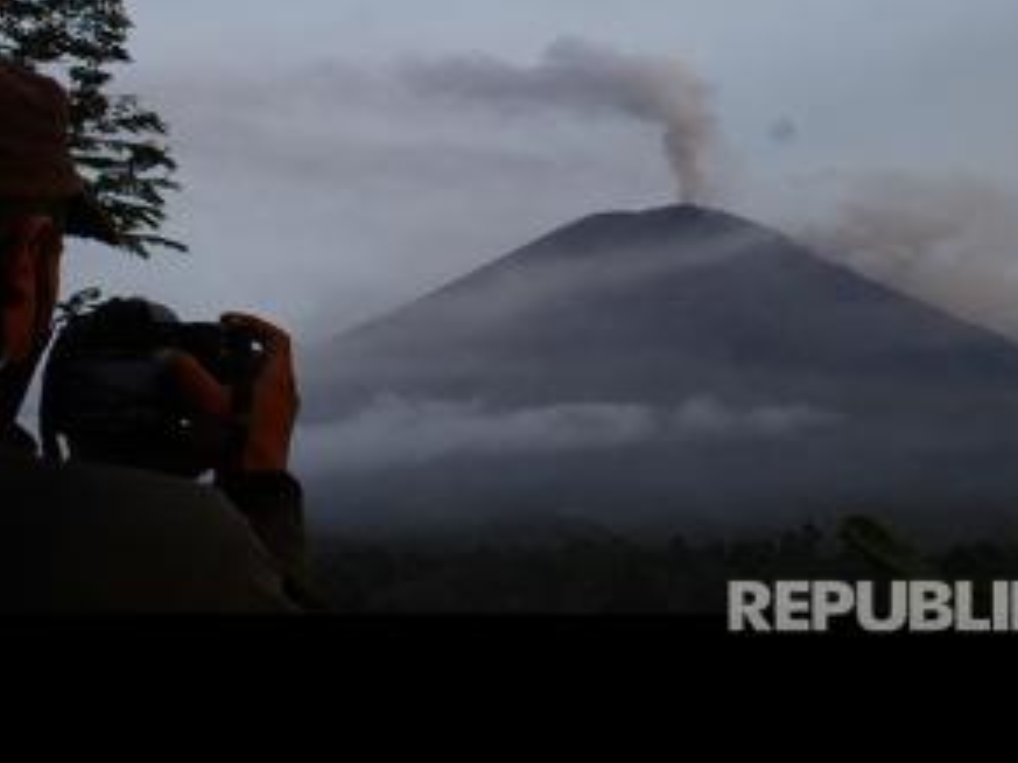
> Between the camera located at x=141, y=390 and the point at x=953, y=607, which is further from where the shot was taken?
The point at x=953, y=607
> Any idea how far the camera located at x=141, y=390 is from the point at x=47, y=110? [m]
0.19 m
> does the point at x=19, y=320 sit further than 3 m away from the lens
No
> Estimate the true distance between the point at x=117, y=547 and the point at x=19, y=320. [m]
0.18 m
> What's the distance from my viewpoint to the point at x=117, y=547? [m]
1.20 m
